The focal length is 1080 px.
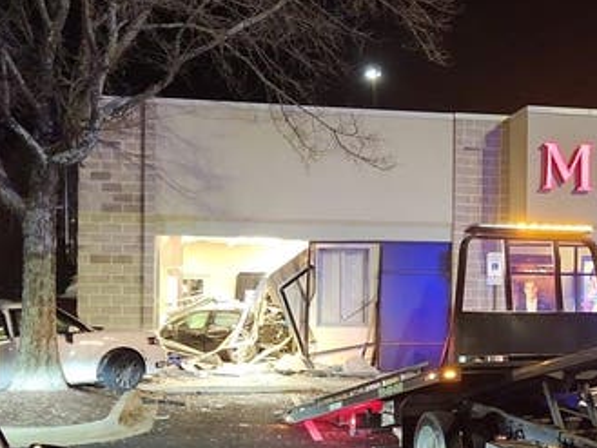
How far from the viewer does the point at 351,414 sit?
12.3 m

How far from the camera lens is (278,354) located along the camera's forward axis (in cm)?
2214

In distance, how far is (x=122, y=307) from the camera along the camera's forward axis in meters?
22.4

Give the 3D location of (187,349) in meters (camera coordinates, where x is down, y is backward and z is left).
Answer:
(2.56, -22.55, 2.19)

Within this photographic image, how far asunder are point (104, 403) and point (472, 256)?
8.18 meters

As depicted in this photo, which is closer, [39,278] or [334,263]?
[39,278]

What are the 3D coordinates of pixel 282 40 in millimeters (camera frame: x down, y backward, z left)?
(-2992, -18227, 218)

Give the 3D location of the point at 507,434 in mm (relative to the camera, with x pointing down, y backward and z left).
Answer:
(1970, -9852, -1938)

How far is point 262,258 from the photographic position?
27676 millimetres

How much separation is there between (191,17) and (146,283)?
656cm

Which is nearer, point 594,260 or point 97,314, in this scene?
point 594,260

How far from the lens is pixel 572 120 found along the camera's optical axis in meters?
21.6

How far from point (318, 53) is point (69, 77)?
4085 millimetres

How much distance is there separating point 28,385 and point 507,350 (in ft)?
31.2

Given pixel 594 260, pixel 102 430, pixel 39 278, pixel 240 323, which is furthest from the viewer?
pixel 240 323

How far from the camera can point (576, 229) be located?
1083 cm

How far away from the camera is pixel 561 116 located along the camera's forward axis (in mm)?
21572

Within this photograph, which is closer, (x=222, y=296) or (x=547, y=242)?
(x=547, y=242)

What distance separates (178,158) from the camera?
2267cm

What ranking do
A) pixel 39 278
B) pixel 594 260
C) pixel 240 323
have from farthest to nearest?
pixel 240 323
pixel 39 278
pixel 594 260

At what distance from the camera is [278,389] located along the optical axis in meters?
19.4

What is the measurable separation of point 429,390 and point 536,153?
11.9 metres

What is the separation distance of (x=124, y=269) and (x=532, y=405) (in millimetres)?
13492
